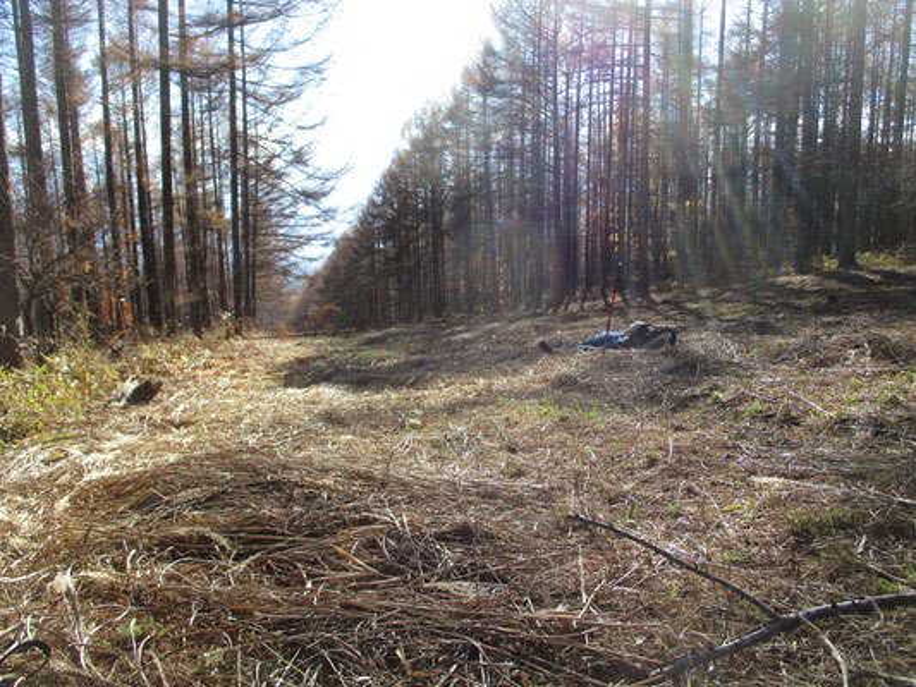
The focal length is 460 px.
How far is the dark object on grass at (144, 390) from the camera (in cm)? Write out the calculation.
Edges: (128, 406), (157, 380)
Actual span: about 37.9 cm
Apparent span = sqrt((157 - 128)^2 + (406 - 380)^2) = 39 px
Depth = focal length * actual span / apparent span = 460 * 37.9 / 39 = 447.0 cm
